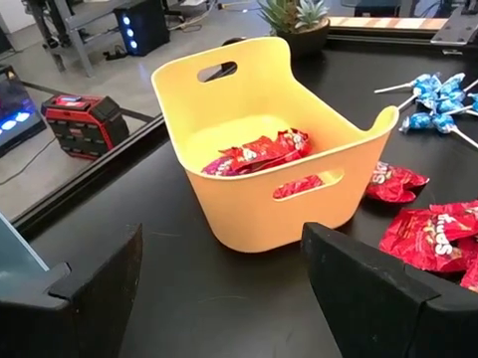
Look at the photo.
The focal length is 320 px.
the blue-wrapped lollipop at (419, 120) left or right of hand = Right
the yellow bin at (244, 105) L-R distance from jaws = Right by 0.065 meters
